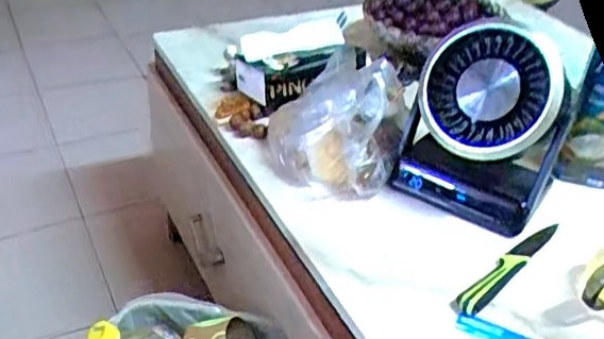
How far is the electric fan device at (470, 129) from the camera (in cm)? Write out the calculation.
Endpoints: (522, 28), (455, 216)
True size ≈ 21.7 cm
Size in the image = √((522 - 455)² + (216 - 28)²) = 200 px
Focal length ≈ 650 px
Depth = focal length · true size / size in the image = 650 · 21.7 / 200 = 70.5 cm
